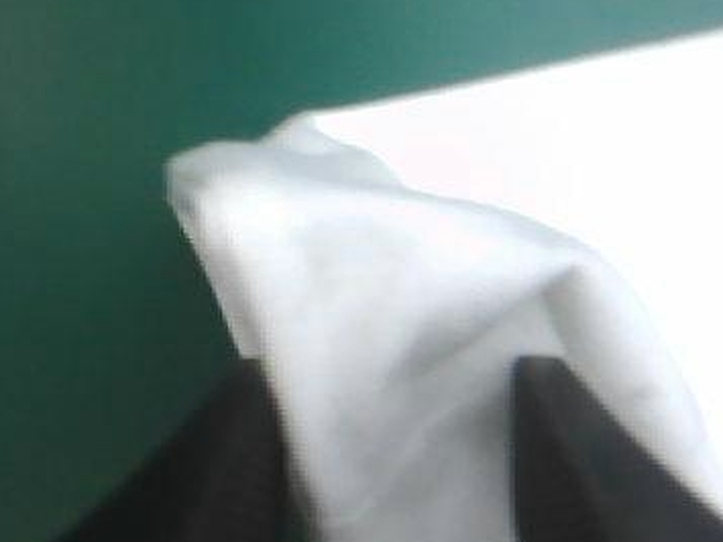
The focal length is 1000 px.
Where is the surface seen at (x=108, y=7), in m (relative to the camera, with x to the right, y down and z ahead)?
(-0.051, -0.053, 0.201)

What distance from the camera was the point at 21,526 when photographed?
192mm

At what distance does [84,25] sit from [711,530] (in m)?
0.162

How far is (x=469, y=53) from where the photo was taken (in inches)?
7.29

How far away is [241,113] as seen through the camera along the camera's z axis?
7.52 inches

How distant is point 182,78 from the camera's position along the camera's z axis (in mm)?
195

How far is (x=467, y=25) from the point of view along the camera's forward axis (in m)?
0.186

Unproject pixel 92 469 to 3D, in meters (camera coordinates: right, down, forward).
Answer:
(-0.049, 0.036, 0.191)

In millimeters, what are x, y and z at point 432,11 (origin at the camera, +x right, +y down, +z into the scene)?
(14, -49, 187)

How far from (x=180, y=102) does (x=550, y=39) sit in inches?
2.83

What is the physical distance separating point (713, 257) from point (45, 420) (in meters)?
0.123

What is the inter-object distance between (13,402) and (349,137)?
8.1cm

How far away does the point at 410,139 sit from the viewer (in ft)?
0.564

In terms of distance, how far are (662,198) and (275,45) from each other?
0.257 feet

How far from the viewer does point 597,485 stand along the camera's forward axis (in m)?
0.089

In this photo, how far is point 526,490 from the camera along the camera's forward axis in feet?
0.363

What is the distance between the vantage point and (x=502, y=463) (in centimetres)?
14.5
